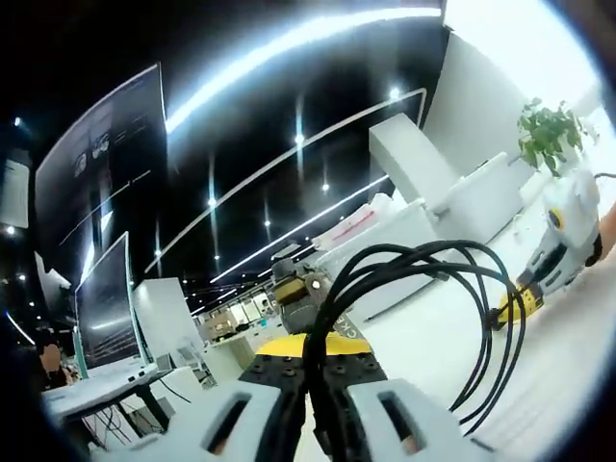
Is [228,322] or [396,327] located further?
[228,322]

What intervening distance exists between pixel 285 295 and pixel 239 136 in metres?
2.671

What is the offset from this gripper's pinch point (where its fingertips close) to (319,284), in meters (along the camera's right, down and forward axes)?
(0.007, 0.004, 0.092)

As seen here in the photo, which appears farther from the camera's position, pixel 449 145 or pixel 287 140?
pixel 449 145

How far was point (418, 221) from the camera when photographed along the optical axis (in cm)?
62.0

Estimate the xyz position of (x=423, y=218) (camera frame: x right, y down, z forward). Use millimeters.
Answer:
(371, -53, 620)

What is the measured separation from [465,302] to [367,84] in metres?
2.997

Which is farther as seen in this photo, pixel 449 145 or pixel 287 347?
pixel 449 145

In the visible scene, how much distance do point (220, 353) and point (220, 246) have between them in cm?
260.3

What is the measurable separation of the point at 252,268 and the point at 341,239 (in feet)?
16.476

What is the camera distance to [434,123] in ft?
10.216

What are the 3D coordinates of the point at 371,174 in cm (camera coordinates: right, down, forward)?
(136.0, -145.4, 465.5)

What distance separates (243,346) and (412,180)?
11.960 feet

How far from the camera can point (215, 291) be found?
4.969 meters

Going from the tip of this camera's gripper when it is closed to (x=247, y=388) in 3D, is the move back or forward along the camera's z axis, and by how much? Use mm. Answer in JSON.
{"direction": "back", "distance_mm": 75}

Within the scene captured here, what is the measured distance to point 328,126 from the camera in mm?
2855

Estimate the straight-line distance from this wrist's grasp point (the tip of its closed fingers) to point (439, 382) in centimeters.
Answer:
22.4

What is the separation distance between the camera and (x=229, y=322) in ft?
11.573

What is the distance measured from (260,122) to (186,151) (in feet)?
3.404

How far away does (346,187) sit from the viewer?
4730 mm

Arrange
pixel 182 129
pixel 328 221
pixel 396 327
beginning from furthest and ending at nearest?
pixel 328 221 → pixel 182 129 → pixel 396 327

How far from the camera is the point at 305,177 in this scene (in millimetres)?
3842

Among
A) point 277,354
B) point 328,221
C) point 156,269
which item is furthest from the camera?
point 328,221

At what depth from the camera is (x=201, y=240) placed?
155.84 inches

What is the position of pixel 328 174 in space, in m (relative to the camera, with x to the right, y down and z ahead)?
(0.282, -1.234, 4.057)

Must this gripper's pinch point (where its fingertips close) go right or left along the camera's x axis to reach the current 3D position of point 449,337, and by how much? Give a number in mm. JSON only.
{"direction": "right", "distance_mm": 235}

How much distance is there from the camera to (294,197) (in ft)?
14.056
